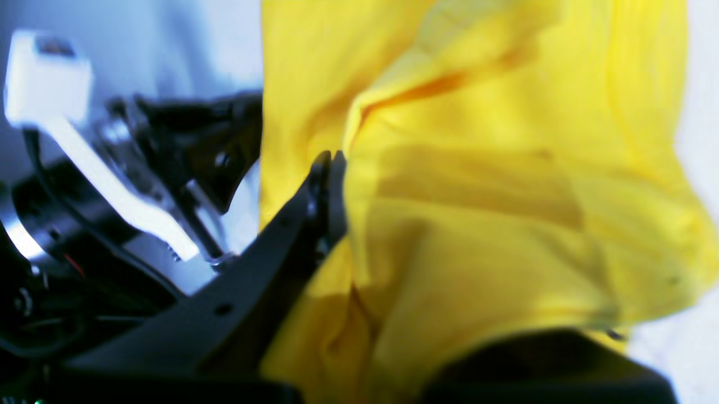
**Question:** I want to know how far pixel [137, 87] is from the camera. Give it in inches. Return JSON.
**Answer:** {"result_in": 11.2}

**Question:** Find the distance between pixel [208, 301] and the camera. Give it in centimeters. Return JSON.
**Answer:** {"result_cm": 6.1}

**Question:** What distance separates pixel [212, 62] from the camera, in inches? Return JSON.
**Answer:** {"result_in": 9.7}

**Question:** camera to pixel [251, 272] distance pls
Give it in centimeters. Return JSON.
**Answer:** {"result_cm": 6.8}

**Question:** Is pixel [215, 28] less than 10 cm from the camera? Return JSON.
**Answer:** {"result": false}

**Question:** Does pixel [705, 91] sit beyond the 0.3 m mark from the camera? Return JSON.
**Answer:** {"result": false}

